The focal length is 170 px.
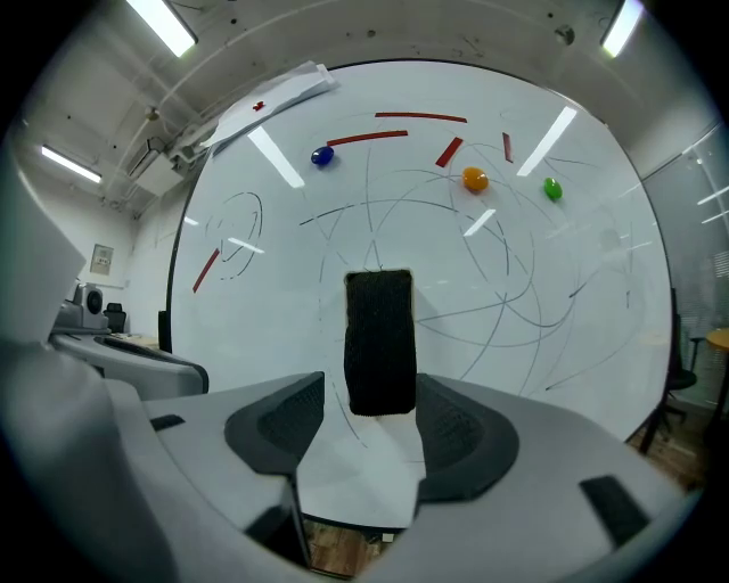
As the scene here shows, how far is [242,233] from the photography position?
18.8 centimetres

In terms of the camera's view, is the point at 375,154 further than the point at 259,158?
No

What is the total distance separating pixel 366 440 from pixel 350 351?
4.34 inches

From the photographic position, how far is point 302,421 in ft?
0.224

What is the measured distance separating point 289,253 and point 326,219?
0.174ft

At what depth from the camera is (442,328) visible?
14.2 cm

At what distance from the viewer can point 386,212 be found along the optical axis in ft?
0.528

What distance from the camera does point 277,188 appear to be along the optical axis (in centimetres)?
18.7

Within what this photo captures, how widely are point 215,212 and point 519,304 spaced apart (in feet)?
1.354

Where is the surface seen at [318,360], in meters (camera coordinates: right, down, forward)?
(-0.047, 0.067, 0.155)

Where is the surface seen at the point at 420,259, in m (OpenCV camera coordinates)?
(0.049, -0.028, 0.151)

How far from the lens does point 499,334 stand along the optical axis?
13.2cm

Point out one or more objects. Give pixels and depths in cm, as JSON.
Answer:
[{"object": "whiteboard", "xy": [285, 309], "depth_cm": 16.6}, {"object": "eraser", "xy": [378, 342], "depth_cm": 11.1}]

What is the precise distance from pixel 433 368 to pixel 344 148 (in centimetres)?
26.5

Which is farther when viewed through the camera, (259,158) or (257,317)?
(259,158)

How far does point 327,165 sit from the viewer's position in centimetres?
18.0

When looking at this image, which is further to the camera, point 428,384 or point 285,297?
point 285,297

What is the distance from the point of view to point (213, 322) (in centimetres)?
18.1
